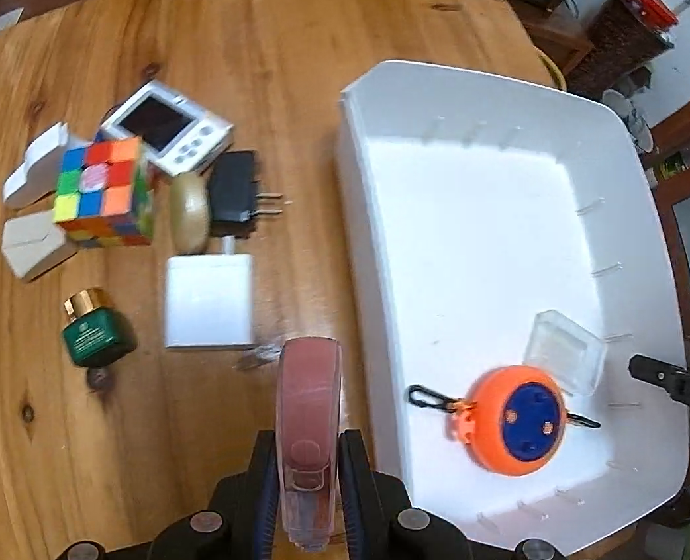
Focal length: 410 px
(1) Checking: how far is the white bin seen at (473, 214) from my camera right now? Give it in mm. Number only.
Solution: 310
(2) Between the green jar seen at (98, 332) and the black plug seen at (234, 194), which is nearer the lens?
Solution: green jar
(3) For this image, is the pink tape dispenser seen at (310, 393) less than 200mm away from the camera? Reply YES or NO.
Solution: YES.
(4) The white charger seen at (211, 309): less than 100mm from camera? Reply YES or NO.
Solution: NO.
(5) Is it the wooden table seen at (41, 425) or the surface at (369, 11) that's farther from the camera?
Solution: surface at (369, 11)
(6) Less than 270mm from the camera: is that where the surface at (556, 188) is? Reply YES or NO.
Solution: NO.
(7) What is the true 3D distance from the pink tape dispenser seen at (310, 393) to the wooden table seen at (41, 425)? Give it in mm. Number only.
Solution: 242
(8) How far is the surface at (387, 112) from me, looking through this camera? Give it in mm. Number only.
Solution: 277
